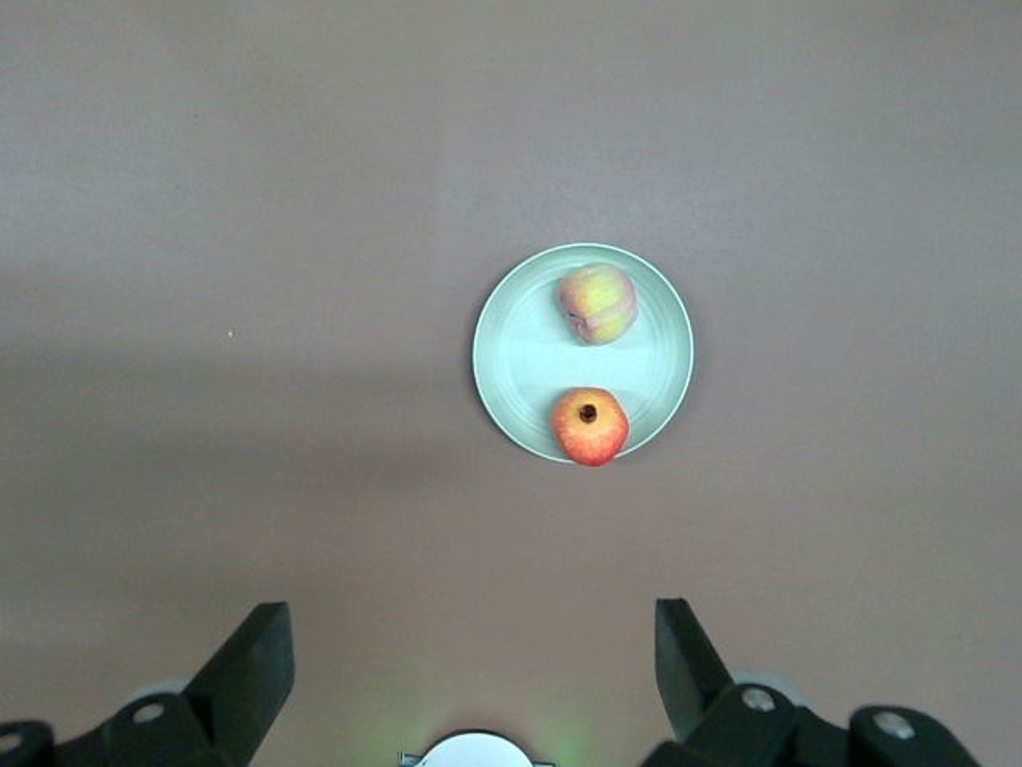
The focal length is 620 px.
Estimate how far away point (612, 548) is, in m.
0.690
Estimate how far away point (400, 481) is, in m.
0.673
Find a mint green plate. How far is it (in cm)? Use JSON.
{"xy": [530, 358], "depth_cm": 64.7}
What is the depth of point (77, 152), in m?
0.609
